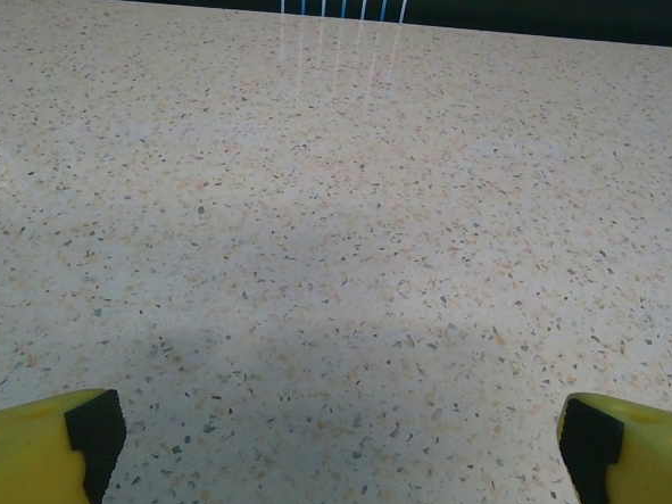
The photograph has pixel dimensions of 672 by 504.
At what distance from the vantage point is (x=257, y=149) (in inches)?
10.25

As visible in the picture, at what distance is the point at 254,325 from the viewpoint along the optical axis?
0.185 meters

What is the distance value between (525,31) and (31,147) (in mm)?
441

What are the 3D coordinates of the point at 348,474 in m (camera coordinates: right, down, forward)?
(0.004, 0.077, 0.152)

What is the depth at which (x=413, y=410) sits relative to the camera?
169 millimetres

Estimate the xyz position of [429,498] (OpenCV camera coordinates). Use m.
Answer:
(0.032, 0.084, 0.150)

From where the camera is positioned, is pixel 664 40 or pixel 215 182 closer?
pixel 215 182

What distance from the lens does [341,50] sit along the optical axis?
35.2 centimetres

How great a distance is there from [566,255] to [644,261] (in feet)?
0.142

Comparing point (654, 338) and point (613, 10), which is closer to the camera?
point (654, 338)

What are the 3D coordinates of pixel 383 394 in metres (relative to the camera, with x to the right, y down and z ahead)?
(0.019, 0.055, 0.172)

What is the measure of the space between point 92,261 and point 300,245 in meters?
0.095

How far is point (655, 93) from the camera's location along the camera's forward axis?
1.190 feet

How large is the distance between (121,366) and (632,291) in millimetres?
237

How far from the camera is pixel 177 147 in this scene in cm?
25.5

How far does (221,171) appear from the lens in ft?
0.805

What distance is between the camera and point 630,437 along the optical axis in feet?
0.239

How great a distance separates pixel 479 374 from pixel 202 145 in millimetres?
193

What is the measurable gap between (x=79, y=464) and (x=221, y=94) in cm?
26.0

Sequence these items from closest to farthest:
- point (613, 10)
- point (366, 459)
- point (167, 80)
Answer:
point (366, 459) < point (167, 80) < point (613, 10)

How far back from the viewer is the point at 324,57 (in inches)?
13.50

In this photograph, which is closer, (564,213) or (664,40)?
(564,213)

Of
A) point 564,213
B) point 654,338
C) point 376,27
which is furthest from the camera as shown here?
point 376,27
